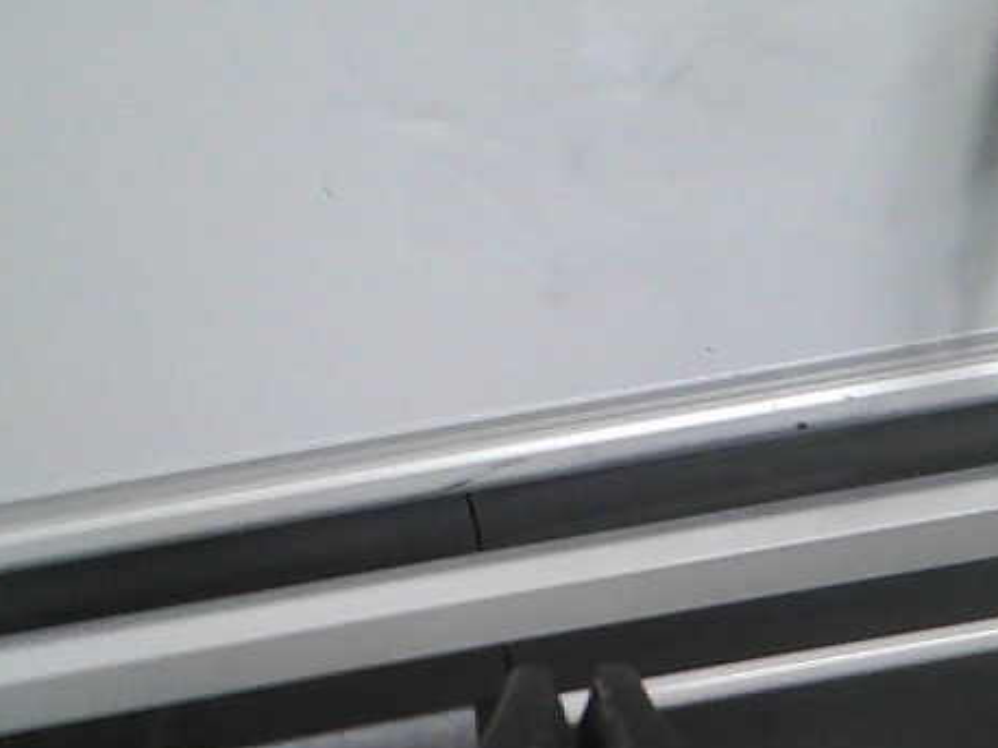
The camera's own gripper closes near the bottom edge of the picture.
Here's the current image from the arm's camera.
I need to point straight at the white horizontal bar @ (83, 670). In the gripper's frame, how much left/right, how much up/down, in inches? 5.2 to the left; 3.7 down
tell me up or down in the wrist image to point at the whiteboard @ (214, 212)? up
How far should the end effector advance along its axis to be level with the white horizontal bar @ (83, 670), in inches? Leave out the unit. 6.4
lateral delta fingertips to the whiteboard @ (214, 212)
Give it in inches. 3.0 to the left
